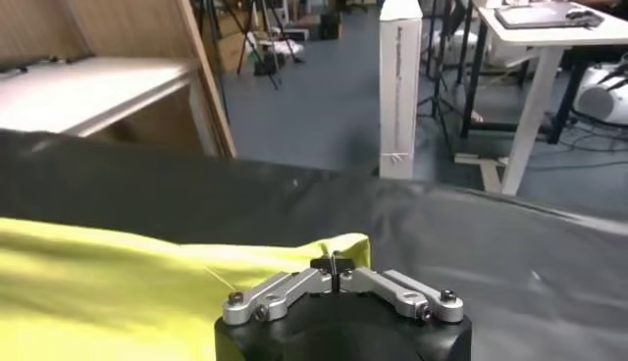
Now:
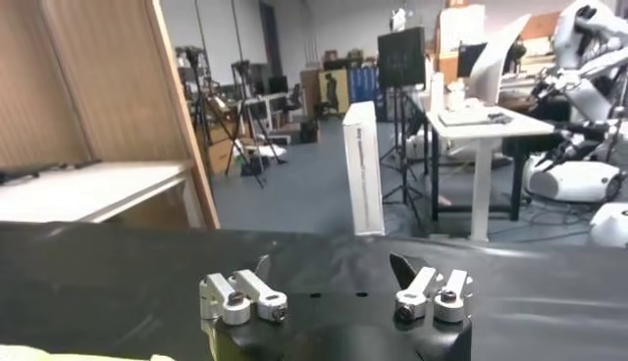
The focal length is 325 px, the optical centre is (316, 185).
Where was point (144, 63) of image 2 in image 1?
out of view
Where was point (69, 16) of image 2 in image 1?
out of view
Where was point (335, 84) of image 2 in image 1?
out of view
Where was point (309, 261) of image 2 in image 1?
[340, 213]
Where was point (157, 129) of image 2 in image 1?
[156, 18]
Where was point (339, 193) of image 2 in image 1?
[359, 101]
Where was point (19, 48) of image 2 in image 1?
out of view
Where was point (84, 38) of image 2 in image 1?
out of view
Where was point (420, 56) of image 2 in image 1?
out of view
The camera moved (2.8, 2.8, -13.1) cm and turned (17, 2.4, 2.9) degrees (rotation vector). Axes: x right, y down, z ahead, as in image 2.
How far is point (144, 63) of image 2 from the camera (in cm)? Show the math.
Same point in image 1: out of view, so can't triangulate
Depth ≈ 146.5 cm
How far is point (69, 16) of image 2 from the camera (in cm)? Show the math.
Same point in image 1: out of view, so can't triangulate
Depth ≈ 144.0 cm
